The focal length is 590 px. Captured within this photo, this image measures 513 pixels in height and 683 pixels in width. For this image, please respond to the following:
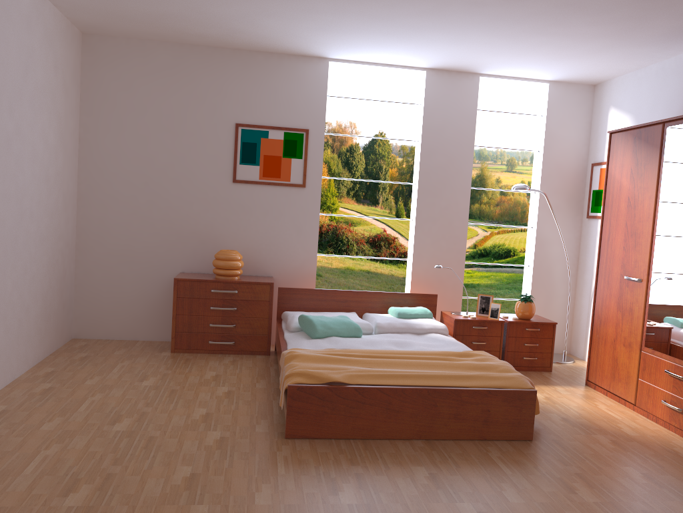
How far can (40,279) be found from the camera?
14.1ft

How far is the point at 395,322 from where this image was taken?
4.73 m

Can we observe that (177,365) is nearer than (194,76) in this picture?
Yes

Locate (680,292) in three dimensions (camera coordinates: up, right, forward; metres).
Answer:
(-0.22, 2.12, 3.70)

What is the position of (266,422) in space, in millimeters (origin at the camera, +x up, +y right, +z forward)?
(-962, -435, 3431)

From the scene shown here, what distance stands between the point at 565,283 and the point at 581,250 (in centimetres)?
35

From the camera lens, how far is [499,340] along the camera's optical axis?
195 inches

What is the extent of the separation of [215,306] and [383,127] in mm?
3651

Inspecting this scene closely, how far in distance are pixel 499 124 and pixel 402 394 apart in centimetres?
507

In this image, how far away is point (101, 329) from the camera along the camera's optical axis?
5.17 m

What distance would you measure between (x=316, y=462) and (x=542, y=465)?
118 centimetres

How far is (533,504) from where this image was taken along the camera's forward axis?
2633mm

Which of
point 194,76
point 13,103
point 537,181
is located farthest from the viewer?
point 537,181

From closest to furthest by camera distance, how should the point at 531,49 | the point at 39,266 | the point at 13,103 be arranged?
the point at 13,103 < the point at 39,266 < the point at 531,49

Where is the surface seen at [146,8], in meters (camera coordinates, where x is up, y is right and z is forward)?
(1.76, -1.39, 4.21)

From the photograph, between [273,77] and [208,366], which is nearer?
[208,366]

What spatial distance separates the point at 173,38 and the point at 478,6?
2.58 meters

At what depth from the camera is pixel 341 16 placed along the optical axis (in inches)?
162

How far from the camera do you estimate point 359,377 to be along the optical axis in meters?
3.34

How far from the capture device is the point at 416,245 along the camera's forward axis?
5506 millimetres

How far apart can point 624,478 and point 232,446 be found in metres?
1.99

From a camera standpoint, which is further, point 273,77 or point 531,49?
point 273,77

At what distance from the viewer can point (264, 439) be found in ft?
10.4
